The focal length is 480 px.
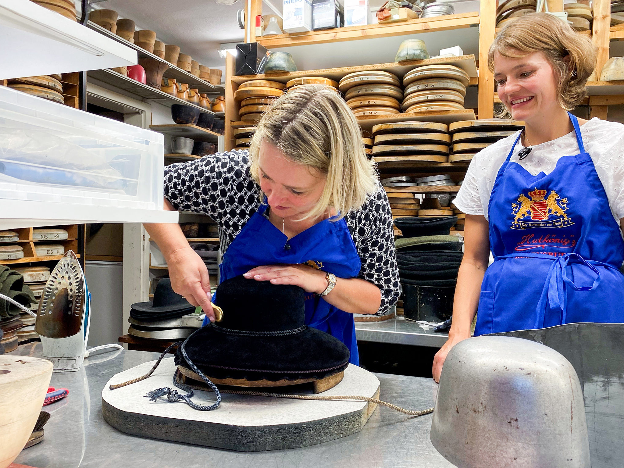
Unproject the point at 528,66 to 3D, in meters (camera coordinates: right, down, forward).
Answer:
(0.59, -0.46, 1.28)

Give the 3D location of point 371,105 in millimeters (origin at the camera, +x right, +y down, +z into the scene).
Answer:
(335, -720, 2658)

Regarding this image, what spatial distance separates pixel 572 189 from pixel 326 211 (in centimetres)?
67

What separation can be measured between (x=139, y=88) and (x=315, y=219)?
4.08 meters

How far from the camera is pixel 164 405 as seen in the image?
785 mm

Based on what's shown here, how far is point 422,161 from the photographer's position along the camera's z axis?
249 centimetres

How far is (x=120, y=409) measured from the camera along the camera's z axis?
0.77 m

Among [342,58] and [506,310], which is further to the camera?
[342,58]

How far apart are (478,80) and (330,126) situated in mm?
2052

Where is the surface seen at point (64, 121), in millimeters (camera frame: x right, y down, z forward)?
(-310, -141, 610)

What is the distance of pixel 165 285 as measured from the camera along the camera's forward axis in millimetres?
2300

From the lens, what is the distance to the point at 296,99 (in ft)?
3.40

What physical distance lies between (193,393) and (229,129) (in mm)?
2497

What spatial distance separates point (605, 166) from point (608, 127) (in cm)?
13

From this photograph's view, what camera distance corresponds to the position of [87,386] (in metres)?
1.03

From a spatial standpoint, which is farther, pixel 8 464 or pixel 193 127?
pixel 193 127

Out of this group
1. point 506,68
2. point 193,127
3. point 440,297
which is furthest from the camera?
point 193,127

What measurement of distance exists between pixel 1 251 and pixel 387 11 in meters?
2.69

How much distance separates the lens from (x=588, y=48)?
1303 mm

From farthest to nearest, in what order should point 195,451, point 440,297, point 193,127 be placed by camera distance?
point 193,127
point 440,297
point 195,451

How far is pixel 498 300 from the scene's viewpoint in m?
1.33

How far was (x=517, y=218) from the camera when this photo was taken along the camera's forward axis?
132 cm
